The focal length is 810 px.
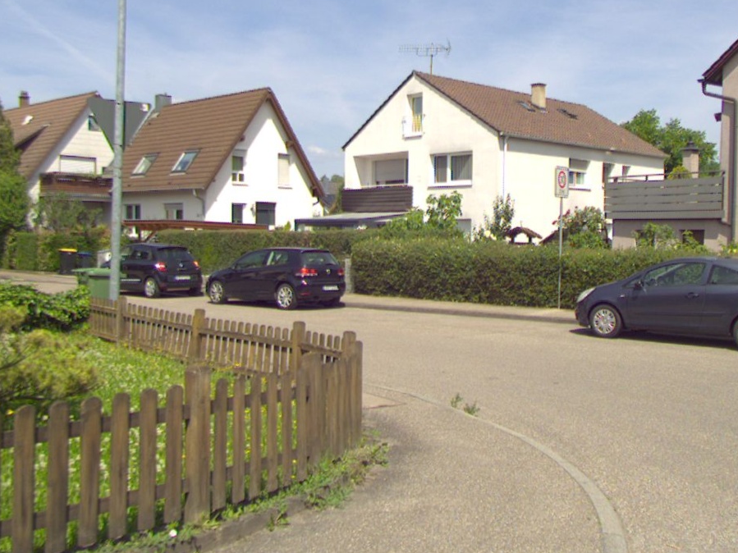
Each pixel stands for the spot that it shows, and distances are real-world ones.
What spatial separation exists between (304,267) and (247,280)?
70.6 inches

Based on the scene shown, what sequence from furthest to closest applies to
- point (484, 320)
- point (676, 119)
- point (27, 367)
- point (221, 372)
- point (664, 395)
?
point (676, 119) → point (484, 320) → point (664, 395) → point (221, 372) → point (27, 367)

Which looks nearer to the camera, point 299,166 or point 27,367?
point 27,367

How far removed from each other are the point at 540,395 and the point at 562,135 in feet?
87.4

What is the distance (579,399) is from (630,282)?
6102mm

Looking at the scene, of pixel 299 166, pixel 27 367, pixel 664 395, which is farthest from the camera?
pixel 299 166

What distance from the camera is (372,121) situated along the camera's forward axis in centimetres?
3661

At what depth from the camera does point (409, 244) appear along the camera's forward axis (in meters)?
21.4

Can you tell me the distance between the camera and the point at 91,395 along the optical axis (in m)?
6.84

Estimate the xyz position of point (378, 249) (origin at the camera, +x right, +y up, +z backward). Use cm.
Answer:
(28, 71, -2191)

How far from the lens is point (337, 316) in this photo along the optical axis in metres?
17.8

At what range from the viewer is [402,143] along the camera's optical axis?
35.1 m

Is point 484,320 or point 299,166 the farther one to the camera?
point 299,166

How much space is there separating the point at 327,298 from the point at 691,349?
32.9 ft

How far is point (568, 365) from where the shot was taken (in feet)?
35.4

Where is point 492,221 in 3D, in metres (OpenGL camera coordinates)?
(4.80, 2.08, -31.39)

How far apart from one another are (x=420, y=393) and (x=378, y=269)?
14083mm

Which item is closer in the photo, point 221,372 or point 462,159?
point 221,372

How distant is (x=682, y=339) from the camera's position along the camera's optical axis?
13997 millimetres

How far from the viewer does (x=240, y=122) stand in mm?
40960

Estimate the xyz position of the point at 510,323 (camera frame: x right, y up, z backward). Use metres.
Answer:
(2.88, -0.91, -16.50)

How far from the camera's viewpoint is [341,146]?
125 ft

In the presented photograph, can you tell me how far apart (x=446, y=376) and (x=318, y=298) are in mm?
10267
